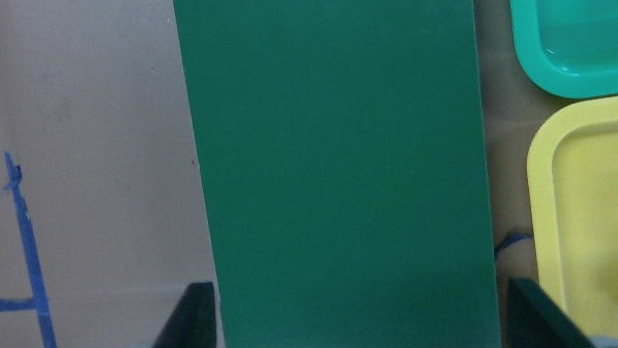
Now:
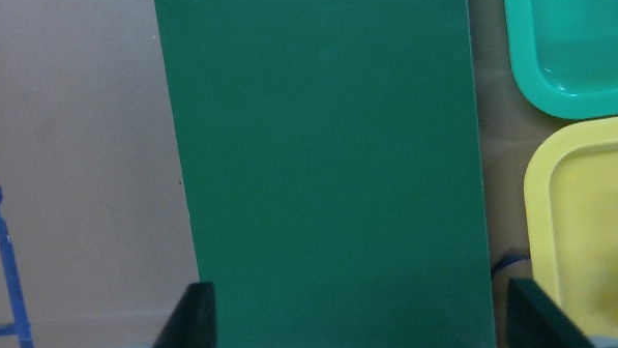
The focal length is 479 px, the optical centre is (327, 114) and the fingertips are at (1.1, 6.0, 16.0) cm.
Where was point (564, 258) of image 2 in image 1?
[567, 238]
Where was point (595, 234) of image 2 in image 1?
[597, 215]
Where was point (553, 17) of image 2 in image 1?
out of view
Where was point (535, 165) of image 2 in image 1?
[538, 145]
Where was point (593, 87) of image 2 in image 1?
[595, 67]
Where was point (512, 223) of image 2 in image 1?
[516, 203]
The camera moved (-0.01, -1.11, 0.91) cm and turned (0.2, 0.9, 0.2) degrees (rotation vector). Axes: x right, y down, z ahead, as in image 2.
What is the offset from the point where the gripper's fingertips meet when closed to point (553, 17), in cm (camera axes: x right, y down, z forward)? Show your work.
Match in image 1: out of view, so can't triangulate
Depth ~ 28.8 cm
Right of the camera = (x - centre x) * depth / focal length = (553 - 327) * 28.8 / 479 = 13.6 cm
Down from the camera = (y - centre y) * depth / focal length = (17 - 114) * 28.8 / 479 = -5.8 cm
Offset = (right, down, depth) - fingertips = (13.6, -5.8, 28.8) - (1.1, 6.0, 16.0) = (12.5, -11.8, 12.8) cm
Would the fingertips close on that exact spot? no
